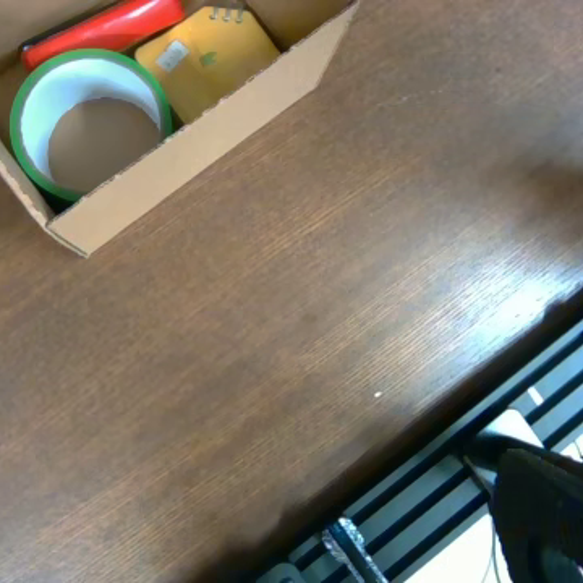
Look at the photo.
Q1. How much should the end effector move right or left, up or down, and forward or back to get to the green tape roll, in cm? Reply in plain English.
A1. Measured from the fingertips in the gripper frame, the green tape roll lies 9.2 centimeters to the left, 5.2 centimeters up and 26.6 centimeters forward.

